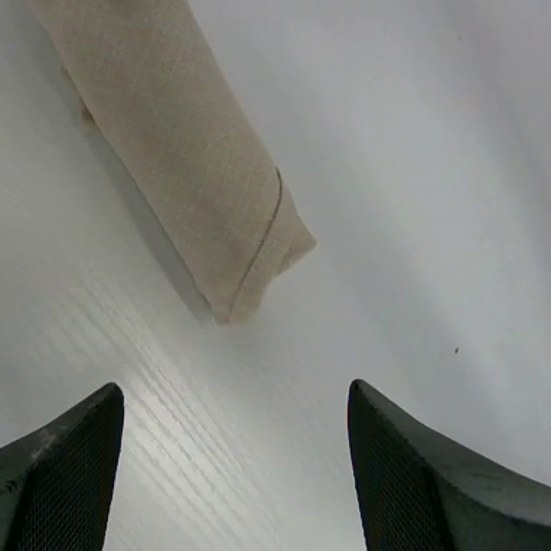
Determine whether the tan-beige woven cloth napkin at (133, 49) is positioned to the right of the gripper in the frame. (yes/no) No.
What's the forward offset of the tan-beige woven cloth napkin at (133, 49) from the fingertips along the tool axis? 12.4 cm.
